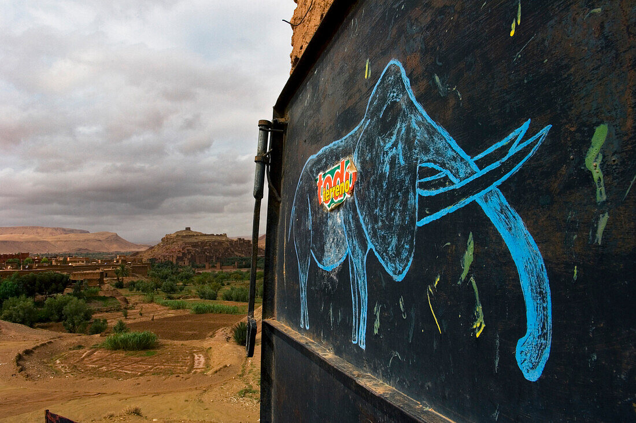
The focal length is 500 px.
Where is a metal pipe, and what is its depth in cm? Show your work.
Location: (256, 221)
Endpoints: (248, 355), (264, 120)
Apparent span = sqrt((264 - 248)^2 + (355 - 120)^2) = 236 px
Physical span ≈ 72.0 cm
Depth = focal length * physical span / apparent span = 500 * 72.0 / 236 = 152.5 cm
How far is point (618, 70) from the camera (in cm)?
51.1
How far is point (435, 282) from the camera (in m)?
0.725
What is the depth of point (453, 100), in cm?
71.1
